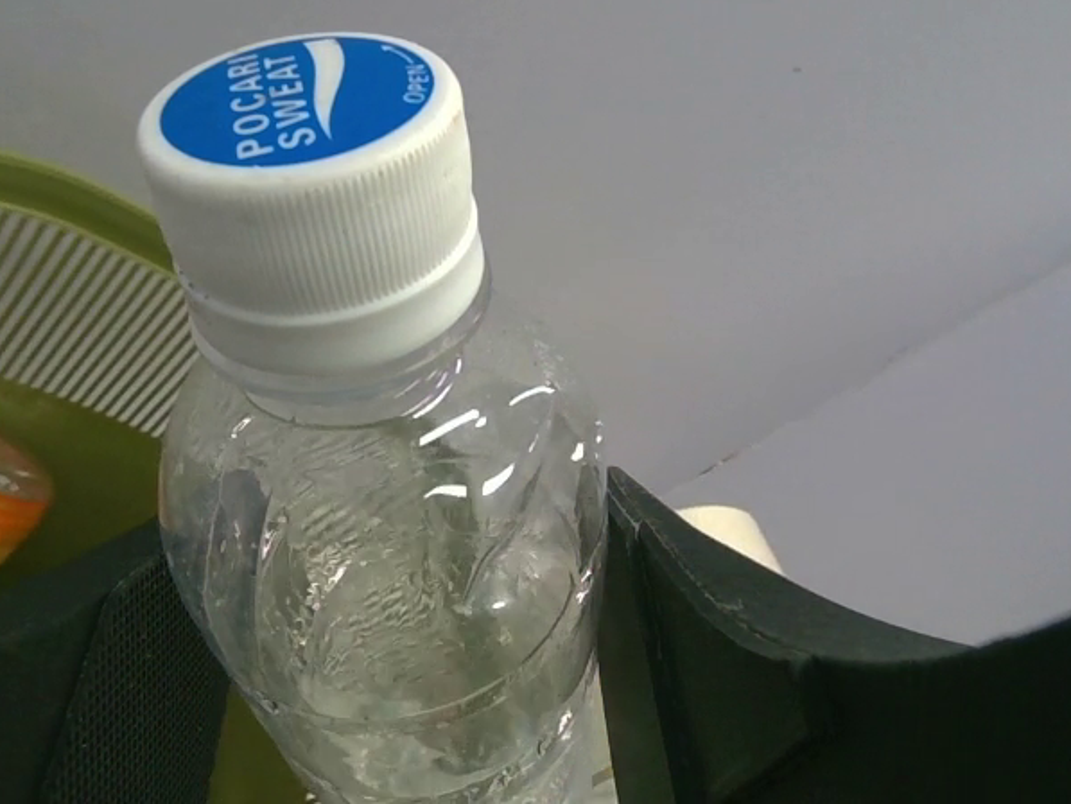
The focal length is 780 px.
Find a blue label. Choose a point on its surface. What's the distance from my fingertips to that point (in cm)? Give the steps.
Where the fingertips would meet: at (419, 480), depth ≈ 14.9 cm
Blue label: at (300, 99), depth ≈ 7.8 cm
Ahead = object depth − fingertip depth = 7.8 − 14.9 = -7.1 cm
Right of the fingertips ≈ -0.9 cm
Down from the fingertips ≈ -4.7 cm
Straight-line distance = √(ahead² + right² + down²) = √((-7.1)² + (-0.9)² + (-4.7)²) = 8.6 cm
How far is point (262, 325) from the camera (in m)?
0.079
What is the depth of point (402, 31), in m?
0.323
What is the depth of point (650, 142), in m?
0.432
